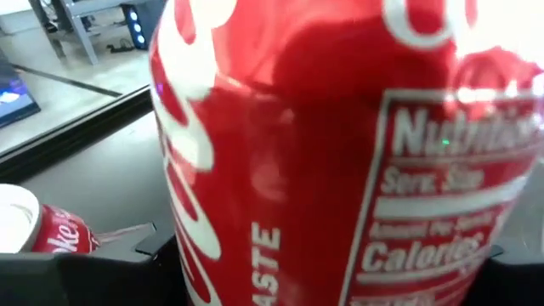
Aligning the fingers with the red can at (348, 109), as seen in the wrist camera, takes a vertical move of 5 cm up.
